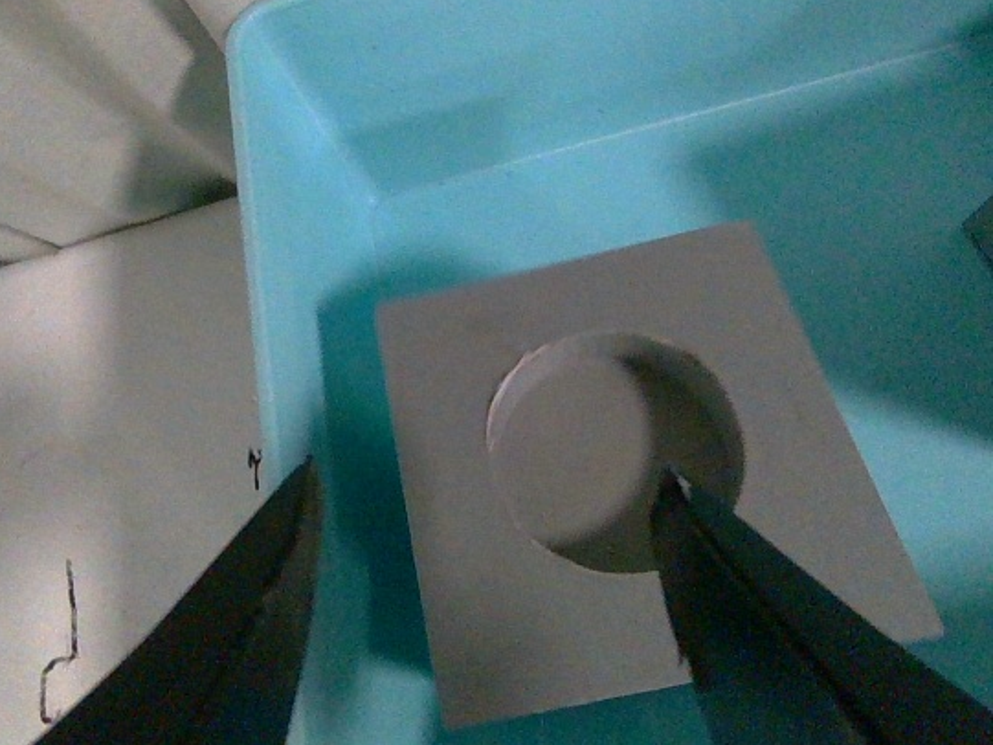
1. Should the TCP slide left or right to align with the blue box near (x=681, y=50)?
I'm going with right.
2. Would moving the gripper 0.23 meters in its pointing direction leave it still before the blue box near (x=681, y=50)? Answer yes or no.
no
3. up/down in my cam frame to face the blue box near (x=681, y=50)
Shift up.
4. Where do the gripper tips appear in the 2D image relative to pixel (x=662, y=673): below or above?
In the 2D image, the gripper tips are above pixel (x=662, y=673).
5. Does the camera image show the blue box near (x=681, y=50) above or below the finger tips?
In the camera image, the blue box near (x=681, y=50) is above the finger tips.
